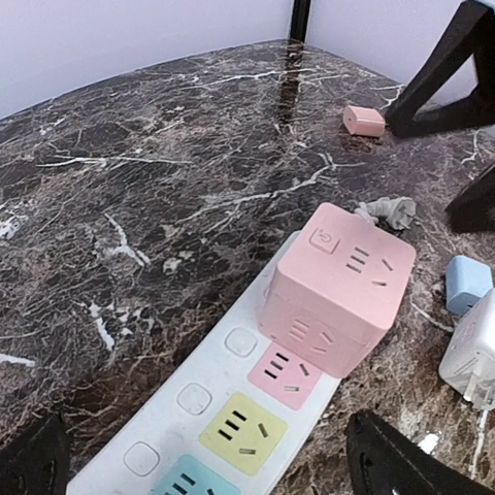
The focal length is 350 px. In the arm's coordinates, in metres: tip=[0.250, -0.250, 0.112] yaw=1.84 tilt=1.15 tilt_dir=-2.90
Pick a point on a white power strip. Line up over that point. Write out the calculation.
White power strip: at (213, 433)
Going straight down, the gripper lands at: (205, 466)
Error right in the image: about 0.004 m
Error up in the image: about 0.018 m
Image right, in the arm's axes = (cos(yaw), sin(yaw)) = (cos(1.84), sin(1.84)) = (-0.266, 0.964)
Image up, in the arm's axes = (-sin(yaw), cos(yaw)) = (-0.964, -0.266)
Move = error right * image right + error up * image up = 0.004 * (-0.266, 0.964) + 0.018 * (-0.964, -0.266) = (-0.018, -0.001) m
New position = tip + move = (0.250, -0.250) + (-0.018, -0.001) = (0.232, -0.251) m
Distance to move = sqrt((-0.018)^2 + (-0.001)^2) = 0.018 m
Lined up before moving (within 0.02 m)? 0.018 < 0.02, so yes
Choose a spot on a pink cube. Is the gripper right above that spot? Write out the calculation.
Pink cube: at (339, 283)
Going straight down, the gripper lands at: (205, 466)
Error right in the image: about 0.059 m
Error up in the image: about 0.066 m
Image right, in the arm's axes = (cos(yaw), sin(yaw)) = (cos(1.84), sin(1.84)) = (-0.266, 0.964)
Image up, in the arm's axes = (-sin(yaw), cos(yaw)) = (-0.964, -0.266)
Move = error right * image right + error up * image up = 0.059 * (-0.266, 0.964) + 0.066 * (-0.964, -0.266) = (-0.079, 0.039) m
New position = tip + move = (0.250, -0.250) + (-0.079, 0.039) = (0.171, -0.211) m
Distance to move = sqrt((-0.079)^2 + 0.039^2) = 0.088 m
Lined up (within 0.02 m)? 0.088 >= 0.02, so no
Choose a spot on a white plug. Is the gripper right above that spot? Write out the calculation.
White plug: at (491, 360)
Going straight down, the gripper lands at: (205, 466)
Error right in the image: about 0.174 m
Error up in the image: about 0.033 m
Image right, in the arm's axes = (cos(yaw), sin(yaw)) = (cos(1.84), sin(1.84)) = (-0.266, 0.964)
Image up, in the arm's axes = (-sin(yaw), cos(yaw)) = (-0.964, -0.266)
Move = error right * image right + error up * image up = 0.174 * (-0.266, 0.964) + 0.033 * (-0.964, -0.266) = (-0.078, 0.159) m
New position = tip + move = (0.250, -0.250) + (-0.078, 0.159) = (0.172, -0.091) m
Distance to move = sqrt((-0.078)^2 + 0.159^2) = 0.177 m
Lined up (within 0.02 m)? 0.177 >= 0.02, so no
